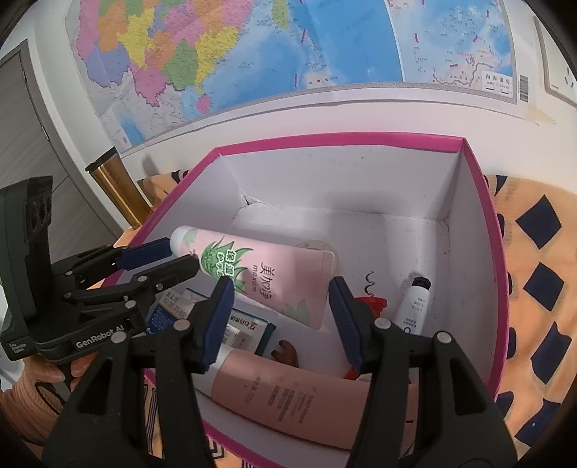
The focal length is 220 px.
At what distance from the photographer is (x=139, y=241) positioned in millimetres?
202

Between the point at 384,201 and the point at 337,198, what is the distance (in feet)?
0.182

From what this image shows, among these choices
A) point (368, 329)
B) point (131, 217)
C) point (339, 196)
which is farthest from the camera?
point (131, 217)

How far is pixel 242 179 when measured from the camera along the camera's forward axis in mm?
304

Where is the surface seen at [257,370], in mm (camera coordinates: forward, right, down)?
(117, -14, 90)

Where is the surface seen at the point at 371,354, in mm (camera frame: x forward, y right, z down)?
(64, 32, 45)

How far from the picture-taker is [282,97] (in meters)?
0.232

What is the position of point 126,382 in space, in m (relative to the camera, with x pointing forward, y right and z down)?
(0.043, -0.047, 0.049)

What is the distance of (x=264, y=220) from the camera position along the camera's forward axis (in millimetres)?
301

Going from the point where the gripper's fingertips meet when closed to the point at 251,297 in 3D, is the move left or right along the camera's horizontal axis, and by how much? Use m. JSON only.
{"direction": "left", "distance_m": 0.020}

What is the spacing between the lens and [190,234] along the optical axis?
0.177 metres

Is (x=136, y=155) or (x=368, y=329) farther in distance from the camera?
(x=136, y=155)

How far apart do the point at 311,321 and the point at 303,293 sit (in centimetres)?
1.9

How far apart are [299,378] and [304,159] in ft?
0.666

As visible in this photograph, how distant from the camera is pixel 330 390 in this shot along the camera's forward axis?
10.4cm

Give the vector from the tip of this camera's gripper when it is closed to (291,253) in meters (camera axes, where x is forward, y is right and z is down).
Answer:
(0.001, 0.006, -0.020)

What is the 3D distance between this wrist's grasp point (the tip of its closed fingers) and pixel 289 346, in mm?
80

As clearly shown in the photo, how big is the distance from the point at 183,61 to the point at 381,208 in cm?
34.2

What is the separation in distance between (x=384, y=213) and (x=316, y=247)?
0.296 feet

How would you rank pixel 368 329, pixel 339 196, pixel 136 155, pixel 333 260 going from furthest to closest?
pixel 136 155 → pixel 339 196 → pixel 333 260 → pixel 368 329

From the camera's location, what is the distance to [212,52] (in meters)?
0.214

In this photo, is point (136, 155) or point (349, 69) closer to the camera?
point (349, 69)

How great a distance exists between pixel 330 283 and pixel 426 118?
0.635 ft

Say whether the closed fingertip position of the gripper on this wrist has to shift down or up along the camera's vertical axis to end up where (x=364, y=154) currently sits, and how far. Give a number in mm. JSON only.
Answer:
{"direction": "up", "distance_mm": 104}

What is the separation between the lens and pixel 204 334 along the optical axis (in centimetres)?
7.1

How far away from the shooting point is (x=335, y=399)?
99 mm

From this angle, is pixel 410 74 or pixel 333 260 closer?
pixel 333 260
